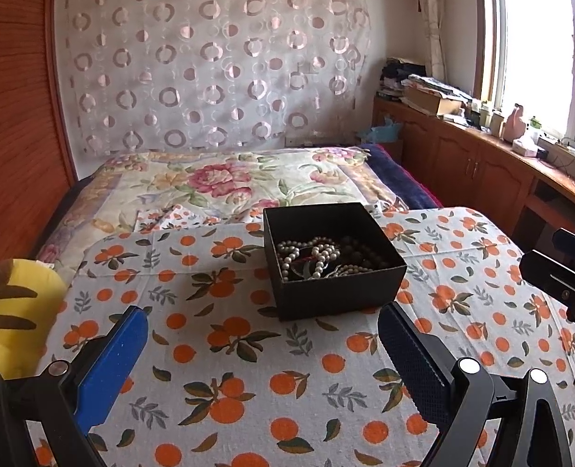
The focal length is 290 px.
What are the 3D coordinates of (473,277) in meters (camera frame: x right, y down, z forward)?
(0.257, 0.061, 0.333)

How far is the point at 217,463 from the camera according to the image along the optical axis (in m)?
0.158

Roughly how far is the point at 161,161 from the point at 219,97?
88.2 centimetres

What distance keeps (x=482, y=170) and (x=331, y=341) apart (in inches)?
59.07

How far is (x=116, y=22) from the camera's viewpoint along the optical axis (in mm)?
1320

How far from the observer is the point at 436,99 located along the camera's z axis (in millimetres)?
1496

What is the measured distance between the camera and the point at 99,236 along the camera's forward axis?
70.9 cm

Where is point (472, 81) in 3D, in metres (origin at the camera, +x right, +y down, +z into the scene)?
(1.344, -1.053, 1.527)

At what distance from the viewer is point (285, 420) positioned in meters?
0.193

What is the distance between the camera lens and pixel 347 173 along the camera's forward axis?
4.151 ft

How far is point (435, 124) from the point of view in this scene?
1.563 m

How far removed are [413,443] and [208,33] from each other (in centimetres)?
218.3

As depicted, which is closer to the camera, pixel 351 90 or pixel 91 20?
pixel 91 20

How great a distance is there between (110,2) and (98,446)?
7.617 feet

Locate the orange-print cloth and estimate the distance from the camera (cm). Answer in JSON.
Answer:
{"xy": [246, 399], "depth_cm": 20.8}

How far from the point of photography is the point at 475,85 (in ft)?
4.956

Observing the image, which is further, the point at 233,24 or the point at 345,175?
the point at 233,24

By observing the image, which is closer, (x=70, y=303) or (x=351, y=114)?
(x=70, y=303)
